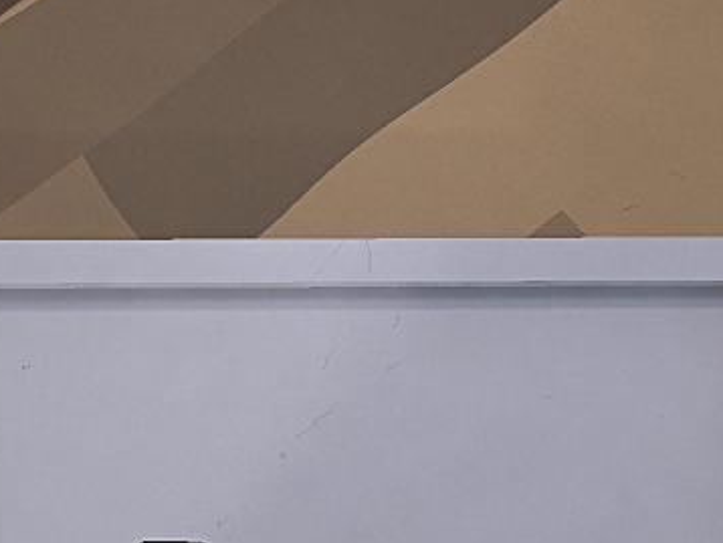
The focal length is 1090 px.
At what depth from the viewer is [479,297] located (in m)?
0.20

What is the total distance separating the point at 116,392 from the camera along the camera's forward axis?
207 millimetres

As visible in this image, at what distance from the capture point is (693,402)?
19.2cm

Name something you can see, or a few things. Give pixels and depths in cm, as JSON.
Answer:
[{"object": "tray", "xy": [370, 541], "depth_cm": 19.7}]

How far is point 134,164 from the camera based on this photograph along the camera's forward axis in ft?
0.71

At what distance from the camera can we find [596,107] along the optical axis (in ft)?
0.67

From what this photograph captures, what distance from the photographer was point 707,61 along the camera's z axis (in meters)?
0.20

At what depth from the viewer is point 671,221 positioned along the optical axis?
200mm

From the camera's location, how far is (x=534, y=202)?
0.20 metres
